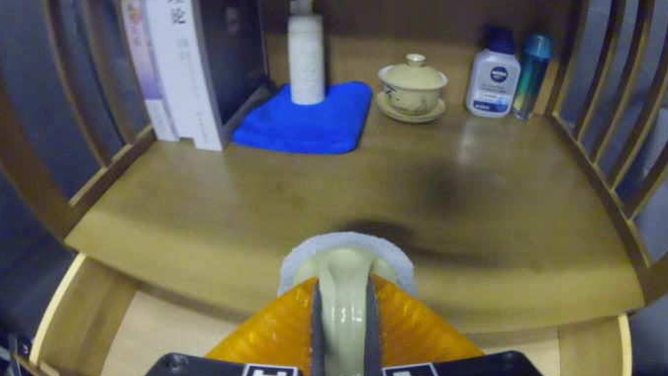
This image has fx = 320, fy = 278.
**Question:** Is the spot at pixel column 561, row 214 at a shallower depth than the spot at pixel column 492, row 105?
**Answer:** yes

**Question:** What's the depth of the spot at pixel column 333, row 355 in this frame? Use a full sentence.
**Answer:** The z-distance from the camera to the spot at pixel column 333, row 355 is 3.8 in.

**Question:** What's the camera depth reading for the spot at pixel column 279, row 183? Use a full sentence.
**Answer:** From where the picture was taken, the spot at pixel column 279, row 183 is about 11.8 in away.

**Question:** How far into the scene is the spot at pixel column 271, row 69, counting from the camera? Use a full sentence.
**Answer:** The z-distance from the camera to the spot at pixel column 271, row 69 is 17.1 in.

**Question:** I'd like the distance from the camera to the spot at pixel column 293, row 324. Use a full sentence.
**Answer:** The camera sees the spot at pixel column 293, row 324 at a depth of 4.0 in.

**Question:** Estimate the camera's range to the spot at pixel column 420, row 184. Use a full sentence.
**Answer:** In camera coordinates, the spot at pixel column 420, row 184 has a depth of 11.5 in.

